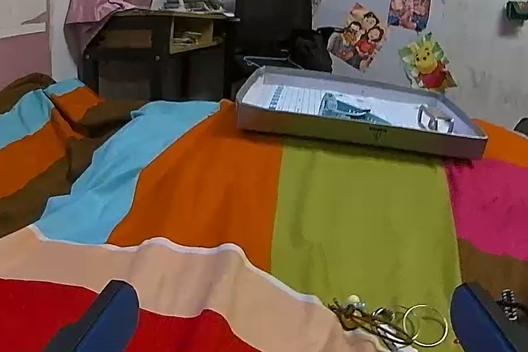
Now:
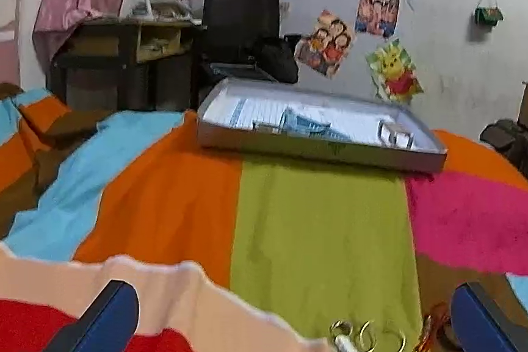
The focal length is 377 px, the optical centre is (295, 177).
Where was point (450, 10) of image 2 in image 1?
[481, 3]
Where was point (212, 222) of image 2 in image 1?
[252, 205]
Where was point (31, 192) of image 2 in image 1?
[64, 178]
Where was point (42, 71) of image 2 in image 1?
[74, 63]
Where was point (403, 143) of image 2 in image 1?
[444, 129]
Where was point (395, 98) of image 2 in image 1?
[430, 90]
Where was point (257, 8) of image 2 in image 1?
[290, 1]
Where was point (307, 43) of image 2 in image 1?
[340, 36]
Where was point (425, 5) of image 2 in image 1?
out of view
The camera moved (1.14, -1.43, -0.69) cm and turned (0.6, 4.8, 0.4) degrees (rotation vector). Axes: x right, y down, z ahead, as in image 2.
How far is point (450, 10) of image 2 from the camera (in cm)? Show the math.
Same point in image 1: (481, 3)
Lens distortion: too large to triangulate
Depth ≈ 212.3 cm
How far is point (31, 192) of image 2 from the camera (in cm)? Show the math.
Same point in image 1: (64, 178)
Lens distortion: too large to triangulate
Depth ≈ 54.3 cm
